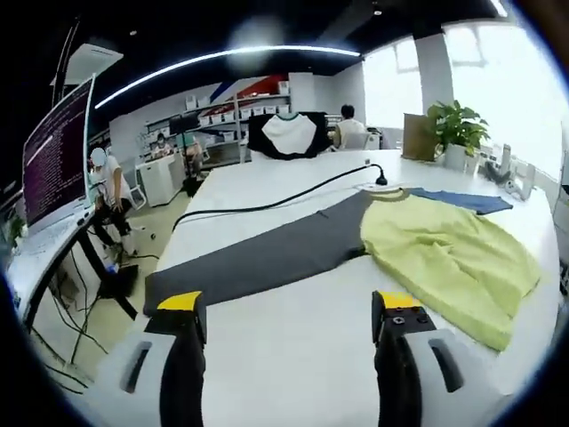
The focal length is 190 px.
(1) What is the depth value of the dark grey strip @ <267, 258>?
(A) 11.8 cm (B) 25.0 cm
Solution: B
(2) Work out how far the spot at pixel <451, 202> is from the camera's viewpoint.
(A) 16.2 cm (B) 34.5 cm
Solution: B
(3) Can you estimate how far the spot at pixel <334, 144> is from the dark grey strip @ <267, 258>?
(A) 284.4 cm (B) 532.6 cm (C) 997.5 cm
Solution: A
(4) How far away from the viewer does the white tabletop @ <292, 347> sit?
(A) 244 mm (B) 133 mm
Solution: B
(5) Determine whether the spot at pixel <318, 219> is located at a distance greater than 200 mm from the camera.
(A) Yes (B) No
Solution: A
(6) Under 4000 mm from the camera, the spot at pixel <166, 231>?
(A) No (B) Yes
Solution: B
